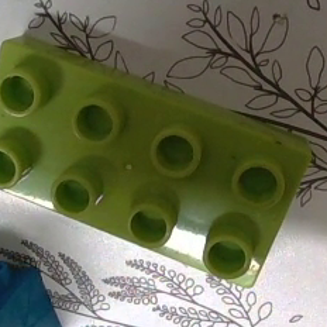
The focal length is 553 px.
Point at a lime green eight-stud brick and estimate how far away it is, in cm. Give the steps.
Position in the image: (140, 158)
Edge pixels: (108, 233), (162, 86)
Apparent size = √((162 − 108)² + (233 − 86)²) = 157 px
Physical size ≈ 3.2 cm
Depth = focal length × physical size ÷ apparent size = 553 × 3.2 ÷ 157 = 11.3 cm
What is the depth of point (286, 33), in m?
0.105
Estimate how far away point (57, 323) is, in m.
0.134
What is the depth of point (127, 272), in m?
0.127
